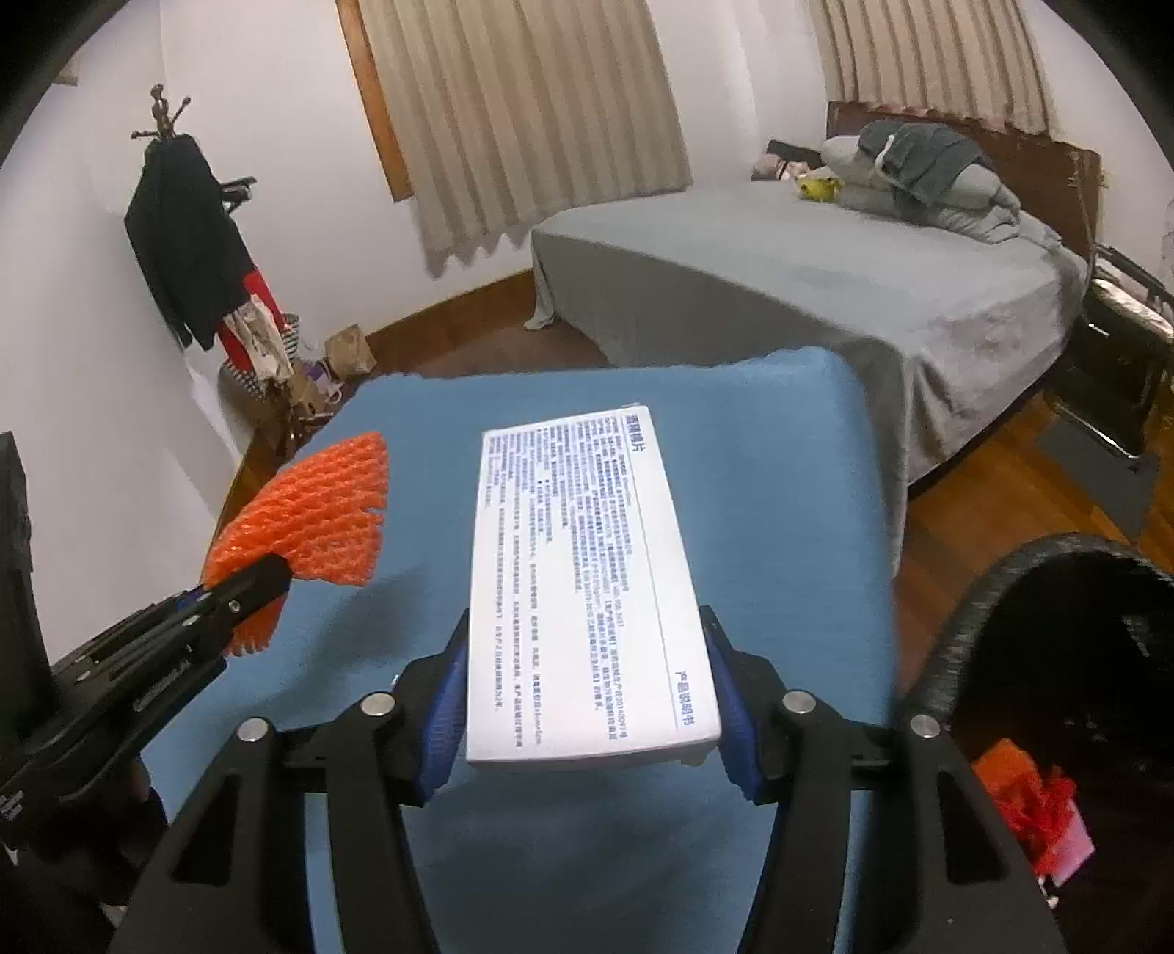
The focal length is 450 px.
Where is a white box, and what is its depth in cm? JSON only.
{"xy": [588, 660], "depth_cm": 9.4}
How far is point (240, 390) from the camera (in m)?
1.518
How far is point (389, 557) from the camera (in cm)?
30.7
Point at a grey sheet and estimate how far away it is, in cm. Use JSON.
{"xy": [947, 326], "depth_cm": 53.1}
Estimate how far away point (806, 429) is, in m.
0.310
